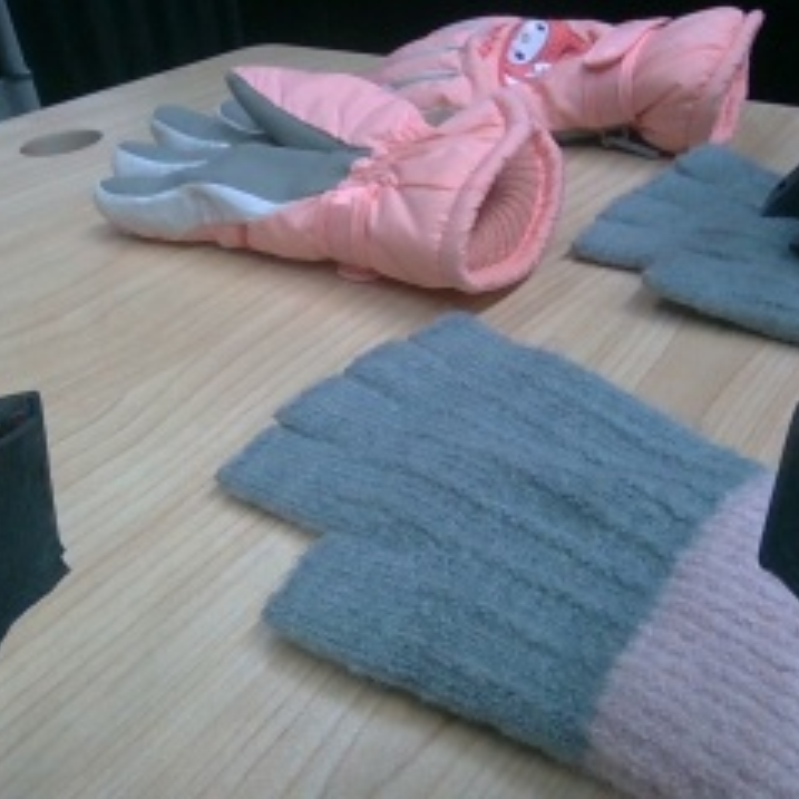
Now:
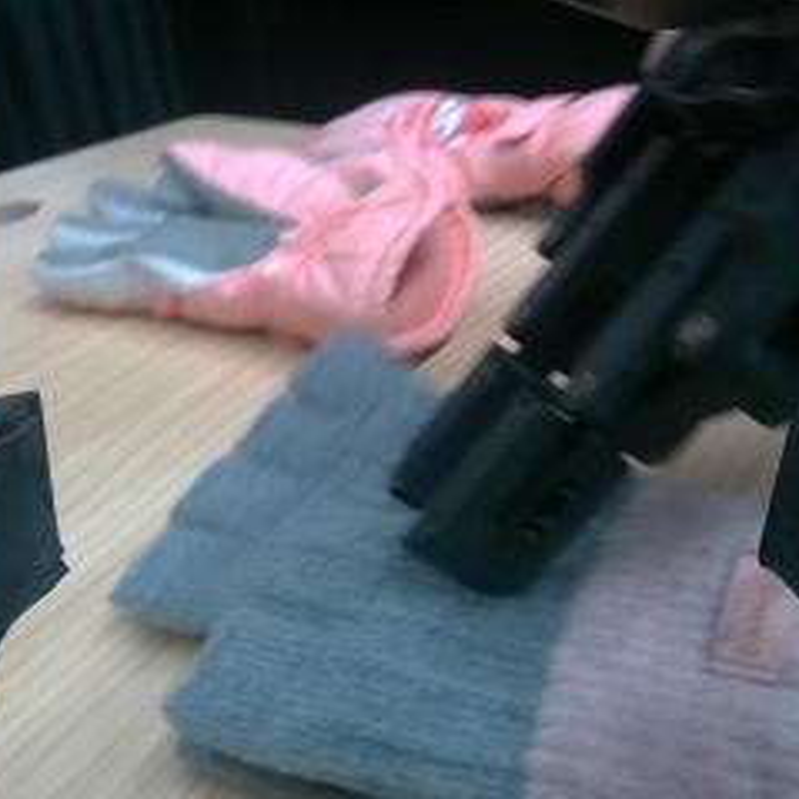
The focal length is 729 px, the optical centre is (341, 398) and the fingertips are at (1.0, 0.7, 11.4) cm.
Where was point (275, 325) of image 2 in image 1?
[347, 258]
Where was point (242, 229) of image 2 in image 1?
[312, 156]
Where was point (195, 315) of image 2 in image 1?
[263, 246]
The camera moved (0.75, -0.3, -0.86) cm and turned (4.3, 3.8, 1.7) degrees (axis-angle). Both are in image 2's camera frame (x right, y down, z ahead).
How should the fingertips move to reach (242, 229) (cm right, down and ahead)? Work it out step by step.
In image 1: (312, 156)
Lens distortion: small
With the camera's turn undone = (312, 156) rotated by (-4.3, -3.8, -1.7) degrees = (258, 216)
Shift in x = 258 - 242 = 16 px
Pixels from centre = 258 - 341 = -83 px
Depth = (focal length × move right - pixels from centre × move ahead) / shift = (729 × 0.75 - (-83) × (-0.86)) / 16 = (546.75 - 71.38) / 16 = 475.37 / 16 = 29.7 cm
Right of the camera = (x - centre x) × depth / focal length = (242 - 341) × 29.7 / 729 = -4.0 cm
Down from the camera = (y - centre y) × depth / focal length = (229 - 398) × 29.7 / 729 = -6.9 cm
Offset = (right, down, depth) - fingertips = (-4.0, -6.9, 29.7) - (1.0, 0.7, 11.4) = (-5.0, -7.6, 18.3) cm
Would closing now pinch that exact spot? no
